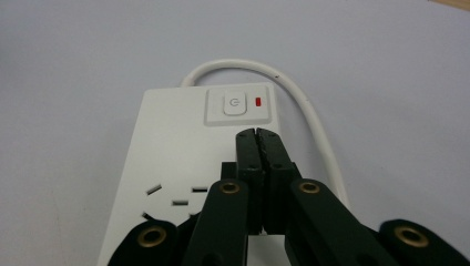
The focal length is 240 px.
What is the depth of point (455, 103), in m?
0.161
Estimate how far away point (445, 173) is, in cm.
13.6
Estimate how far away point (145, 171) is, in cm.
12.5
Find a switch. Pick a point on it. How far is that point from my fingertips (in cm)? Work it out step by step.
Where the fingertips would meet: pixel (253, 146), depth ≈ 11.2 cm
Switch: pixel (235, 96), depth ≈ 14.5 cm
Ahead = object depth − fingertip depth = 14.5 − 11.2 = 3.3 cm
Right of the fingertips ≈ -0.8 cm
Down from the fingertips ≈ -2.8 cm
Total distance = √(ahead² + right² + down²) = √(3.3² + (-0.8)² + (-2.8)²) = 4.4 cm
